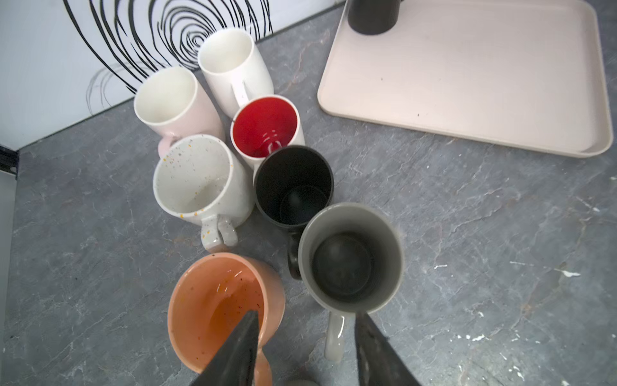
If I'm looking through this camera, how far away is pixel (419, 243)? About 27 centimetres
Check whether the distance from the camera to pixel (417, 88) exceeds 14 centimetres. True or false? True
For this image, determine the depth of the grey mug located at (350, 257). About 27 centimetres
